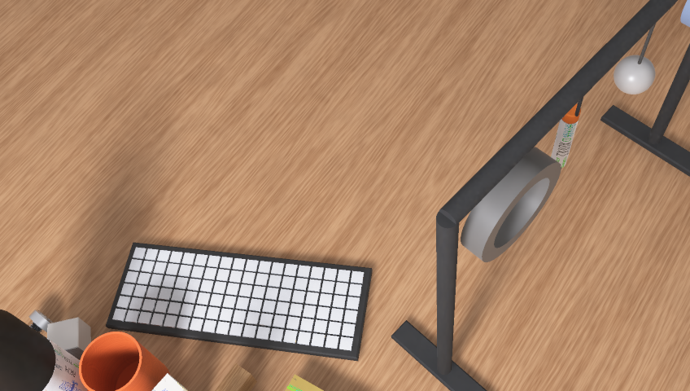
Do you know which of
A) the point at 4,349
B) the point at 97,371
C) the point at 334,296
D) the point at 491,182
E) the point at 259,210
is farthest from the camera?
the point at 259,210

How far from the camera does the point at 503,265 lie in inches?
39.90

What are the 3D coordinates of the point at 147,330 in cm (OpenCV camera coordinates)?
(-27.2, 18.6, 101.1)

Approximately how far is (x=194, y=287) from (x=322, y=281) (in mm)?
181

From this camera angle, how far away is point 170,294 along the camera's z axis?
1030 millimetres

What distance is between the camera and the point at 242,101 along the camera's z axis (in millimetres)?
1203

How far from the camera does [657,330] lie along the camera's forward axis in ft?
3.104

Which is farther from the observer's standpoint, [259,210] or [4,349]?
[259,210]

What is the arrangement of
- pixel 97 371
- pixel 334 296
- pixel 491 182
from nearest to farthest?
pixel 491 182, pixel 97 371, pixel 334 296

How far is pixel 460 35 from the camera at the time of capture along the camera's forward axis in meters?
1.220

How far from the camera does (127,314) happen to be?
3.354 feet

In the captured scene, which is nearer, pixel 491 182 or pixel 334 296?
pixel 491 182

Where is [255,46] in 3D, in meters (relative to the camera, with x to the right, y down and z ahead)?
(-0.154, -0.255, 1.258)

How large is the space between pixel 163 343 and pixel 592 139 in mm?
689

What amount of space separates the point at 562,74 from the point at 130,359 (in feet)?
2.542

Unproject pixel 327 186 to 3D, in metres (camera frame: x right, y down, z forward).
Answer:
(-0.026, -0.014, 1.107)

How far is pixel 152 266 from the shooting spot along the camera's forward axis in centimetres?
105.4

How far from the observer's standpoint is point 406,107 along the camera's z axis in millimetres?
1161

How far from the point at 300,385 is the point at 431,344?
17.8 cm

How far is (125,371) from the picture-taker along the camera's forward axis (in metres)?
0.995

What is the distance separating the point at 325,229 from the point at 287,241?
2.30 inches

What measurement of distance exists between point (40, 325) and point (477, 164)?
664 mm
